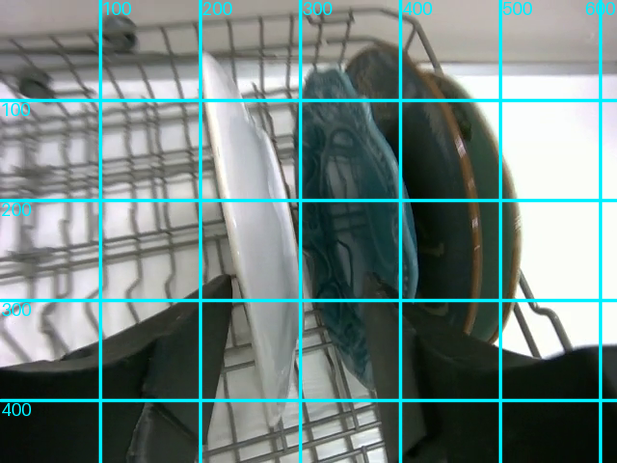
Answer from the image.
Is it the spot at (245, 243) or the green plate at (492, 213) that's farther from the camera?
green plate at (492, 213)
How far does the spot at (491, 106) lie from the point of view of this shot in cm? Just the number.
45.8
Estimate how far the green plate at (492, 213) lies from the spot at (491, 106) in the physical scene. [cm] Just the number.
34.7
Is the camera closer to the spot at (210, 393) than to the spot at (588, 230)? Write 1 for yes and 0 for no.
1
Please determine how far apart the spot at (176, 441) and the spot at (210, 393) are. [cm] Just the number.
2.8
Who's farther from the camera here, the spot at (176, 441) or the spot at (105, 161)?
spot at (105, 161)
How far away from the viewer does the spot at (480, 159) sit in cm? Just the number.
17.7
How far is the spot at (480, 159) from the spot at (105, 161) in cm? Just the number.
34.1
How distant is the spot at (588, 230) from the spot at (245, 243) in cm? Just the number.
41.3
